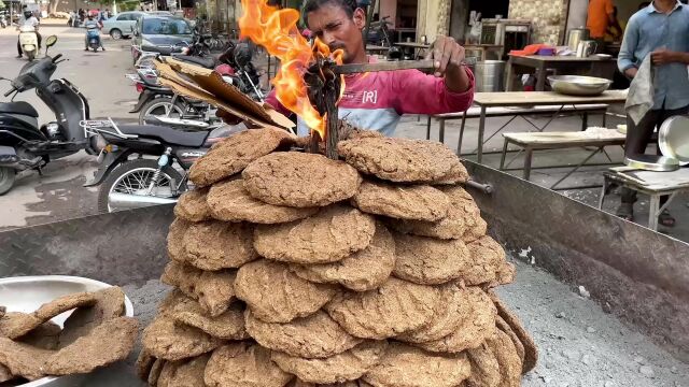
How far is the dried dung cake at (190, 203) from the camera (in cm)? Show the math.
Opposite edges: (173, 210), (209, 210)
Physical span ≈ 12.5 cm
Span in pixels = 209 − 173 = 36 px
Focal length ≈ 530 px
Distance = focal length × physical span / span in pixels = 530 × 12.5 / 36 = 184.0 cm
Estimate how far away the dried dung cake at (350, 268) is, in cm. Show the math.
Opposite edges: (298, 276), (390, 232)
Physical span ≈ 30.2 cm
Span in pixels = √((390 − 298)² + (276 − 232)²) = 102 px
Distance = focal length × physical span / span in pixels = 530 × 30.2 / 102 = 156.9 cm
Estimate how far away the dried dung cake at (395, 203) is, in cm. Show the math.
Opposite edges: (352, 197), (449, 205)
Physical span ≈ 30.6 cm
Span in pixels = √((449 − 352)² + (205 − 197)²) = 97 px
Distance = focal length × physical span / span in pixels = 530 × 30.6 / 97 = 167.2 cm
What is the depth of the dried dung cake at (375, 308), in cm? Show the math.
Opposite edges: (338, 323), (439, 290)
Physical span ≈ 32.4 cm
Span in pixels = √((439 − 338)² + (323 − 290)²) = 106 px
Distance = focal length × physical span / span in pixels = 530 × 32.4 / 106 = 162.0 cm
